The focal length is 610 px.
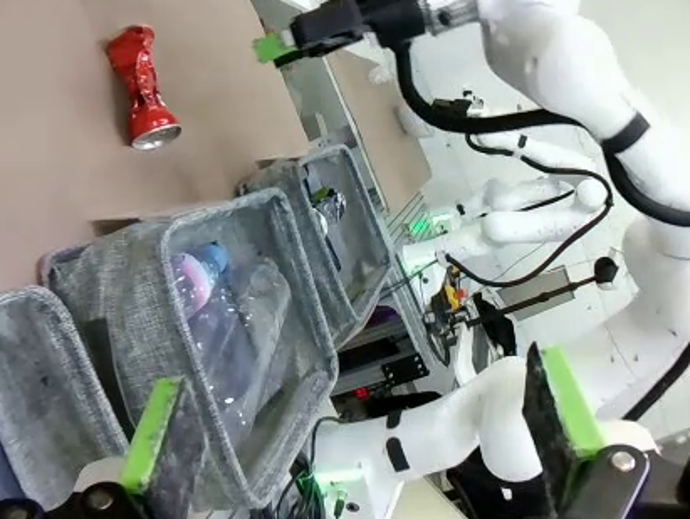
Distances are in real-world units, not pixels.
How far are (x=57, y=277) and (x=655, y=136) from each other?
1.834 feet

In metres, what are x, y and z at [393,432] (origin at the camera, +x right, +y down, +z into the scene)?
(0.076, 0.272, 0.931)

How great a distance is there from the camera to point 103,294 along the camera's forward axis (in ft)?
1.296

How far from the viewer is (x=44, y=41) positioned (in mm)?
484

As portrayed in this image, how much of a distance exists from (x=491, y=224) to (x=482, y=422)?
4.097 ft

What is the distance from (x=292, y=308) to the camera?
2.194ft

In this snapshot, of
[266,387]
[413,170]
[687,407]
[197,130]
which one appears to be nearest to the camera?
[266,387]

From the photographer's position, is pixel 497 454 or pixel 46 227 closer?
pixel 46 227

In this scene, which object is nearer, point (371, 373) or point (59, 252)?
point (59, 252)

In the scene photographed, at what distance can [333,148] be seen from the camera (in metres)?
0.906

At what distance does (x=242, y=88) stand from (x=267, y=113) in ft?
0.243

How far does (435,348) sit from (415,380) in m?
0.170

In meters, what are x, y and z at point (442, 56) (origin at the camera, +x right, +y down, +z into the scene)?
(0.568, -1.171, 3.362)

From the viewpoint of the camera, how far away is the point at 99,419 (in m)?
0.342

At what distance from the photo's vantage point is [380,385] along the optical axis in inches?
86.53

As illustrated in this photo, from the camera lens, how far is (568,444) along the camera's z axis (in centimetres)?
10.1

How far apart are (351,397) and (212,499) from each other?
2176mm

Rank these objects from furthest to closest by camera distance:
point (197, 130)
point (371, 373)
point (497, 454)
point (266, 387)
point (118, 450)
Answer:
point (371, 373), point (497, 454), point (197, 130), point (266, 387), point (118, 450)

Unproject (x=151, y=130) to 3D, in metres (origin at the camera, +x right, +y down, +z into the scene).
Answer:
(-0.186, -0.123, 0.557)

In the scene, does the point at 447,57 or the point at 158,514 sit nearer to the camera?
the point at 158,514

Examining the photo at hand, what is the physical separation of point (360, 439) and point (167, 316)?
0.630 meters

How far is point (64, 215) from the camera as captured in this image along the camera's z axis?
457 mm

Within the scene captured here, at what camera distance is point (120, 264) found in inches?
15.70
